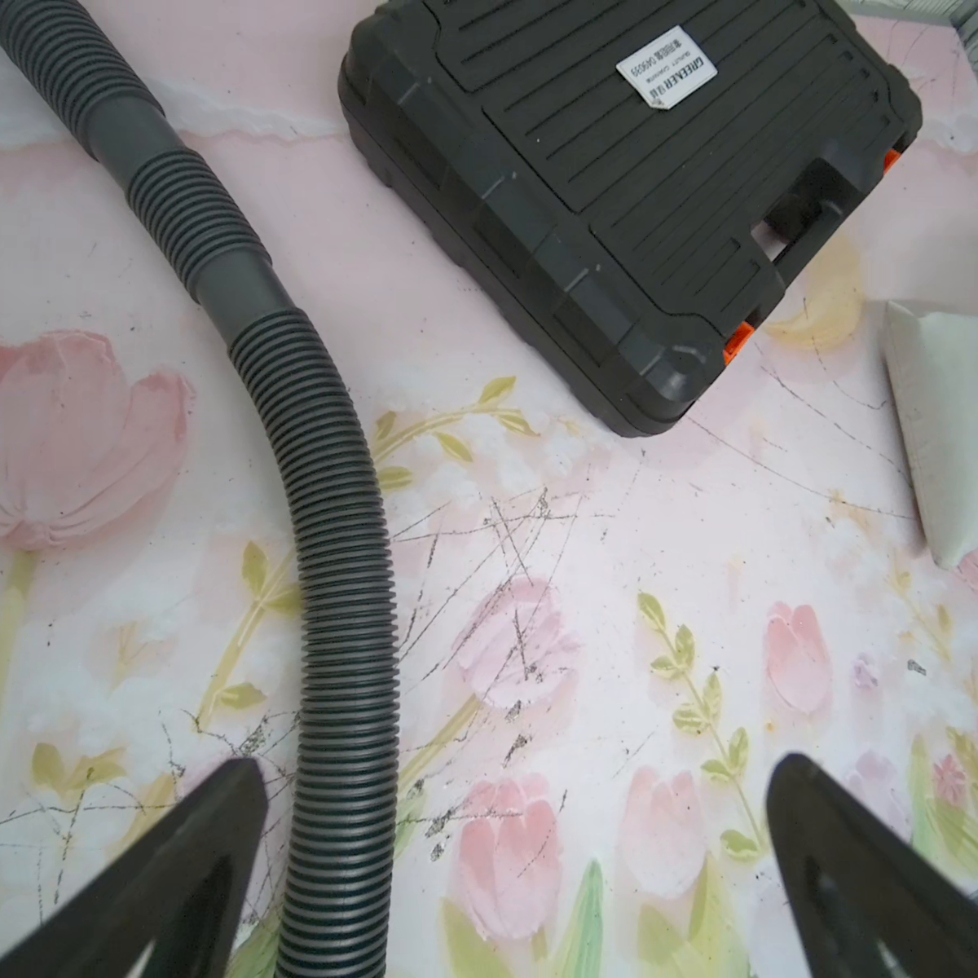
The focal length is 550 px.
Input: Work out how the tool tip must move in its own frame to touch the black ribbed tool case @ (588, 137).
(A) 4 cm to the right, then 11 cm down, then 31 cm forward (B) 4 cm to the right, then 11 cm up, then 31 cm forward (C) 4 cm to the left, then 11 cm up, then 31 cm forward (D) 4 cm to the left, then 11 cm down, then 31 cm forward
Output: B
